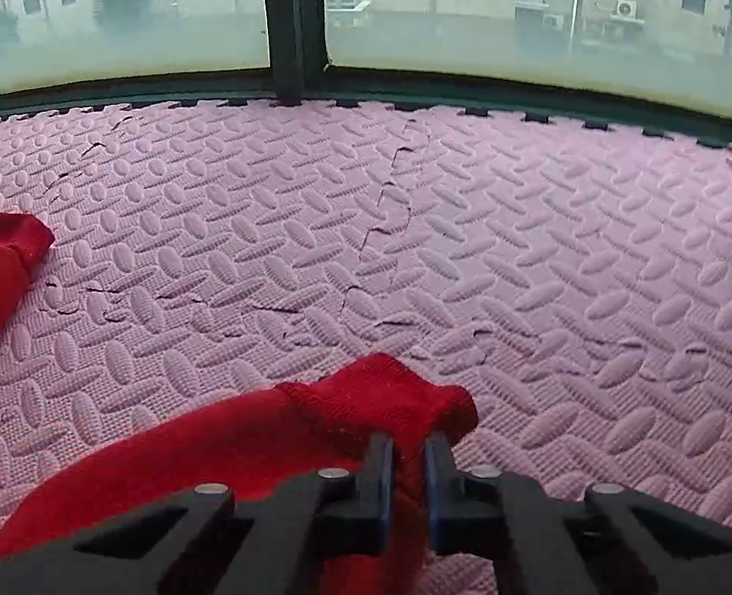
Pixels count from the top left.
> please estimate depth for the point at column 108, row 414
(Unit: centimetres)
24.3 centimetres
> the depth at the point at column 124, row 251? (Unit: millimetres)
342 millimetres
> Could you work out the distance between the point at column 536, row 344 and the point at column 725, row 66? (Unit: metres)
0.406 metres
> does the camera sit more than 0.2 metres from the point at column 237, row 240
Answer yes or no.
yes
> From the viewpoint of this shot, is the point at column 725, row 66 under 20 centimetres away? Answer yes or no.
no
